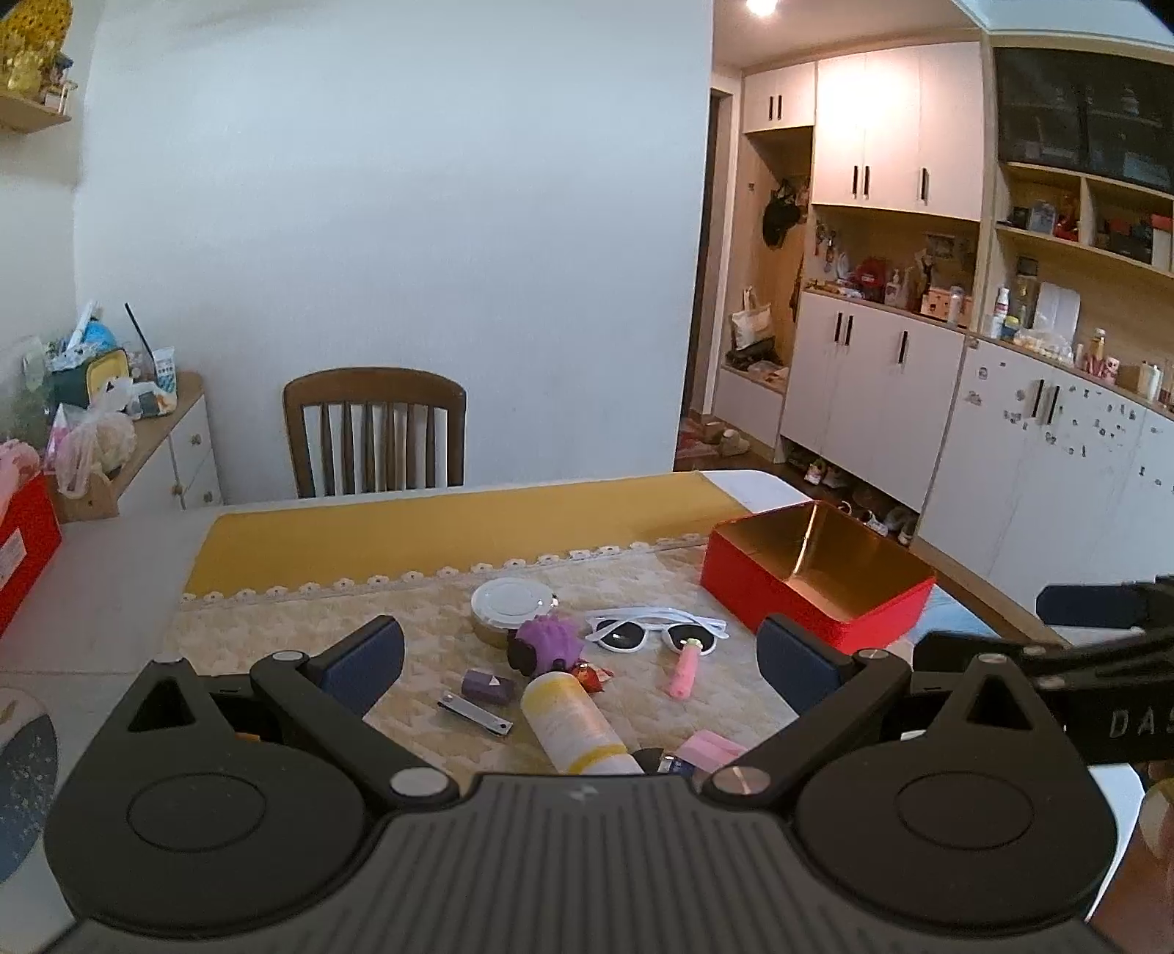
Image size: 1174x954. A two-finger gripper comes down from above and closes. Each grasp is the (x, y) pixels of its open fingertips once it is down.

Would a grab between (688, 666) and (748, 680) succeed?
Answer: No

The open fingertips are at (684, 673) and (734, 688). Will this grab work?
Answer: No

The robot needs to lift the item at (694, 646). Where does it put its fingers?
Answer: [[663, 668], [705, 679]]

